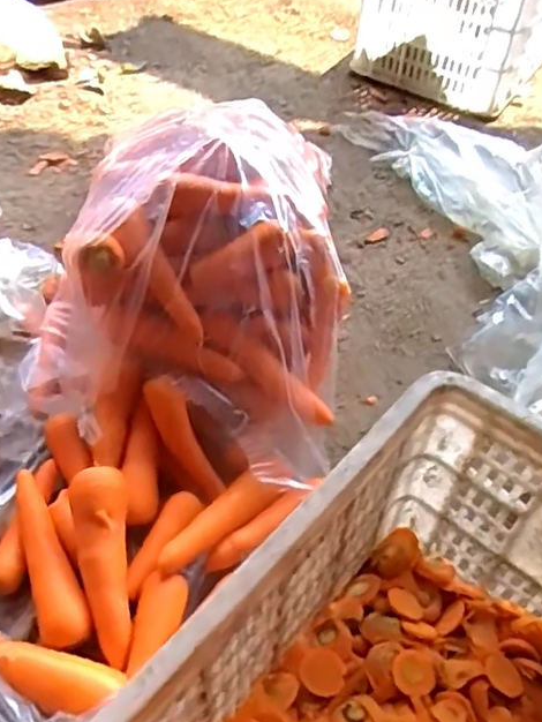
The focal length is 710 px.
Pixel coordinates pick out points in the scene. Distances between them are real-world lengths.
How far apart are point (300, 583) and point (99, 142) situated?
94.2 centimetres

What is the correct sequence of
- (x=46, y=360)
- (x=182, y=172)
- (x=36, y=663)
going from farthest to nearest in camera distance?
(x=46, y=360)
(x=182, y=172)
(x=36, y=663)

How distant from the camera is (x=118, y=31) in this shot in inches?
60.61

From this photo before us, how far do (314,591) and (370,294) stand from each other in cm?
53.6

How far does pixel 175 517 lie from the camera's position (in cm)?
76.4

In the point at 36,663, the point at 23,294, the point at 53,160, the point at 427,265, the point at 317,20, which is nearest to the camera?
the point at 36,663

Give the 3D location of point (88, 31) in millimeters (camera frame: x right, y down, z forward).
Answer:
(-378, -683, 1481)

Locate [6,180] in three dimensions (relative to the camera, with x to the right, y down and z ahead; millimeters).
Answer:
(-436, -298, 1190)

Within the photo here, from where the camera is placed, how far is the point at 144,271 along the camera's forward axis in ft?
2.534

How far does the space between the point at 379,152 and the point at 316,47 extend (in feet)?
1.460

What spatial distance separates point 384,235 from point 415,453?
0.561m

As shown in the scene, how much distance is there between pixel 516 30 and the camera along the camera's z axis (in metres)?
1.237

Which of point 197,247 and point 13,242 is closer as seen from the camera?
point 197,247

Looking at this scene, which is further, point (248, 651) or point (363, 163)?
point (363, 163)

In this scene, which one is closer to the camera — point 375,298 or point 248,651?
point 248,651

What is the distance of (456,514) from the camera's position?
67.2 centimetres

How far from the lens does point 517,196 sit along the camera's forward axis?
105.1cm

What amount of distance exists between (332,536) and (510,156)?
32.02 inches

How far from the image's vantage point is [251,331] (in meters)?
0.793

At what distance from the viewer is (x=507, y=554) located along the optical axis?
64.9 cm

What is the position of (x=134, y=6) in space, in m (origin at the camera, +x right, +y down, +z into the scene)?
(-0.306, -0.797, 1.598)

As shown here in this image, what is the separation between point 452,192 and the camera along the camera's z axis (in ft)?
3.779

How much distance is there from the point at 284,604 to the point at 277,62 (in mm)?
1231
